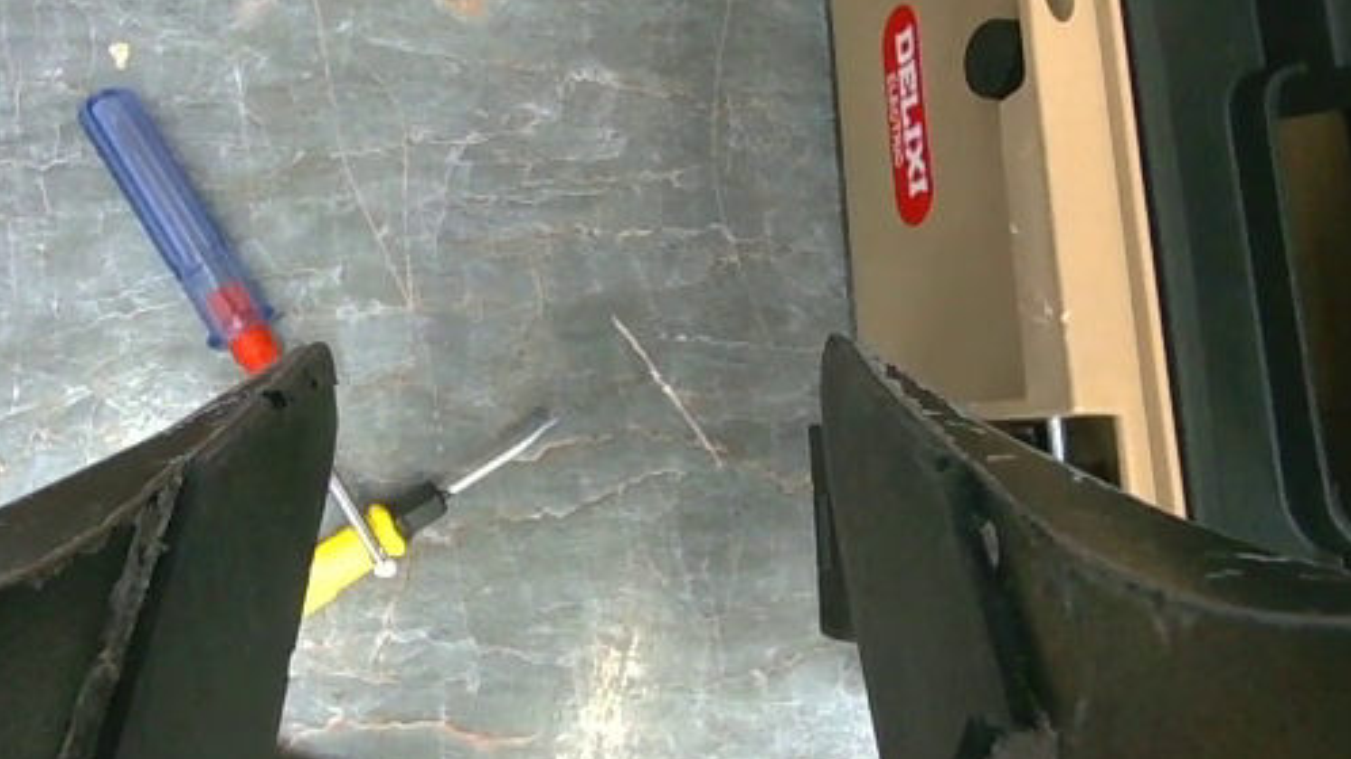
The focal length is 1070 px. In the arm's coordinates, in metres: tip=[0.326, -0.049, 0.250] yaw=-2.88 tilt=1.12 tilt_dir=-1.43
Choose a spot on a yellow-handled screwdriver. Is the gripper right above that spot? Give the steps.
Yellow-handled screwdriver: at (343, 559)
Spot straight below the gripper: (418, 450)
Offset right in the image: about -0.024 m
Offset up in the image: about -0.036 m
Image right, in the arm's axes = (cos(yaw), sin(yaw)) = (cos(-2.88), sin(-2.88)) = (-0.966, -0.259)
Image up, in the arm's axes = (-sin(yaw), cos(yaw)) = (0.259, -0.966)
Move = offset right * image right + offset up * image up = -0.024 * (-0.966, -0.259) + (-0.036) * (0.259, -0.966) = (0.014, 0.041) m
New position = tip + move = (0.326, -0.049) + (0.014, 0.041) = (0.340, -0.008) m
Distance to move = sqrt(0.014^2 + 0.041^2) = 0.043 m
Lined up (within 0.02 m)? 0.043 >= 0.02, so no
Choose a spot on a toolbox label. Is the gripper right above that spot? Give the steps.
Toolbox label: at (904, 63)
Spot straight below the gripper: (418, 450)
Offset right in the image: about 0.156 m
Offset up in the image: about 0.130 m
Image right, in the arm's axes = (cos(yaw), sin(yaw)) = (cos(-2.88), sin(-2.88)) = (-0.966, -0.259)
Image up, in the arm's axes = (-sin(yaw), cos(yaw)) = (0.259, -0.966)
Move = offset right * image right + offset up * image up = 0.156 * (-0.966, -0.259) + 0.130 * (0.259, -0.966) = (-0.117, -0.166) m
New position = tip + move = (0.326, -0.049) + (-0.117, -0.166) = (0.209, -0.215) m
Distance to move = sqrt((-0.117)^2 + (-0.166)^2) = 0.203 m
Lined up (within 0.02 m)? 0.203 >= 0.02, so no
